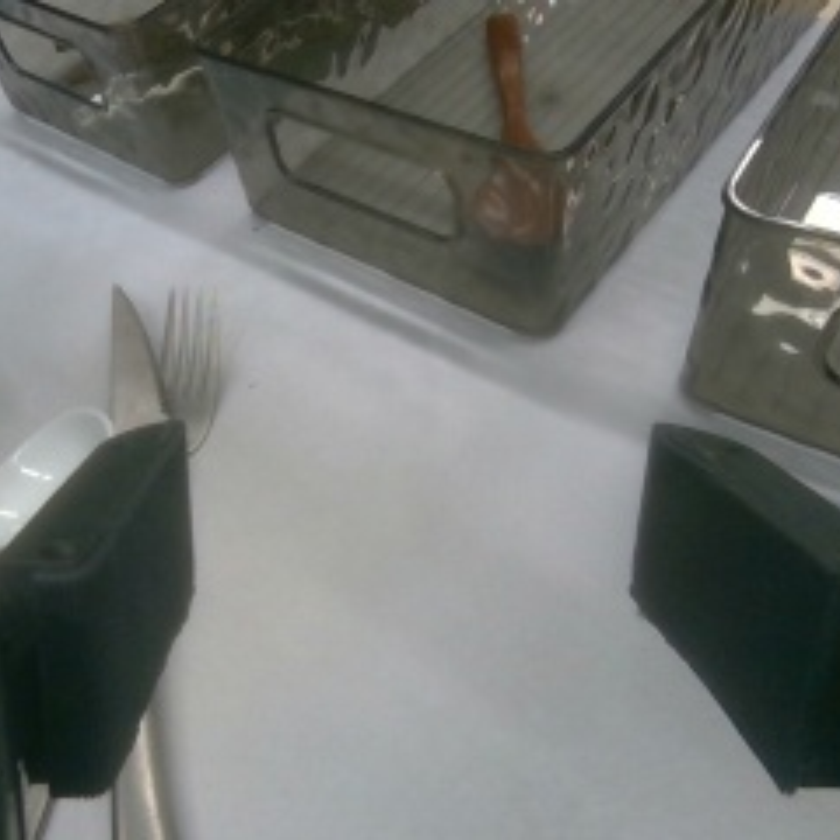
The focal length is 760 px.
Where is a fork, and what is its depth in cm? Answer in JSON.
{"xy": [194, 330], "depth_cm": 29.9}
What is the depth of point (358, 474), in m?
0.248
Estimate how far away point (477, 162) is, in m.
0.221
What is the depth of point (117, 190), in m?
0.362
